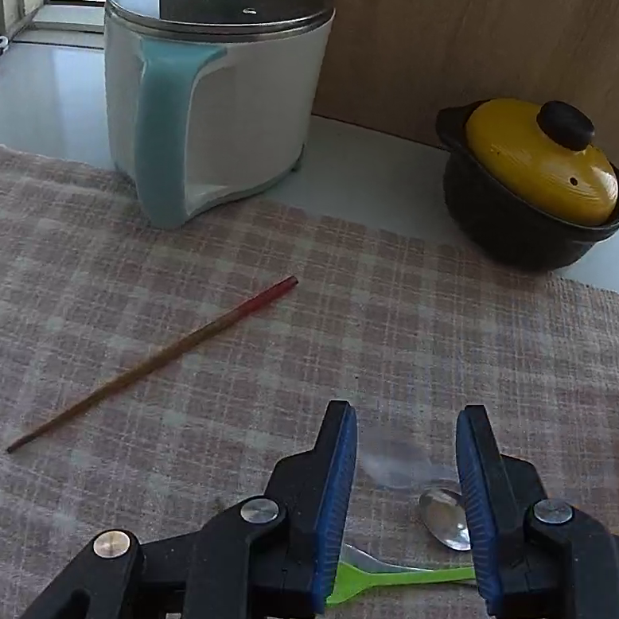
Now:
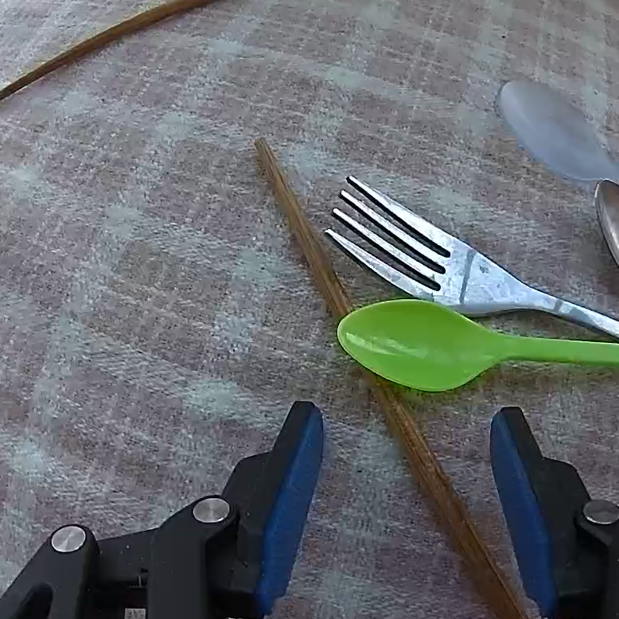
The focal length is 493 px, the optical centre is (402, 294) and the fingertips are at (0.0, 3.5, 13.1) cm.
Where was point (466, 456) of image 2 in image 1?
out of view
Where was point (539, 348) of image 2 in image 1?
[392, 579]
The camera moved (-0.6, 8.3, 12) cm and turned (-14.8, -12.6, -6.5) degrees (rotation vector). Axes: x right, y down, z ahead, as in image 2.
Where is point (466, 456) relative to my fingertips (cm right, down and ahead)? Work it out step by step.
Same point in image 1: out of view, so can't triangulate
Depth ≈ 12.9 cm
Right of the camera ≈ 1.8 cm
Down from the camera ≈ 4.4 cm
From the fingertips = (right, down, depth) - fingertips = (1.8, 4.4, 12.9) - (0.0, 3.5, 13.1) = (1.8, 0.9, -0.2) cm
Between the fingers? yes
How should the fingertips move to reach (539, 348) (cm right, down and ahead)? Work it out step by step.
Same point in image 1: (392, 579)
Lens distortion: too large to triangulate
Depth ≈ 13.4 cm
Right of the camera = (x - centre x) · depth / focal length = (539 - 402) · 13.4 / 493 = 3.7 cm
Down from the camera = (y - centre y) · depth / focal length = (348 - 294) · 13.4 / 493 = 1.5 cm
From the fingertips = (right, down, depth) - fingertips = (3.7, 1.5, 13.4) - (0.0, 3.5, 13.1) = (3.7, -2.0, 0.3) cm
Between the fingers? no
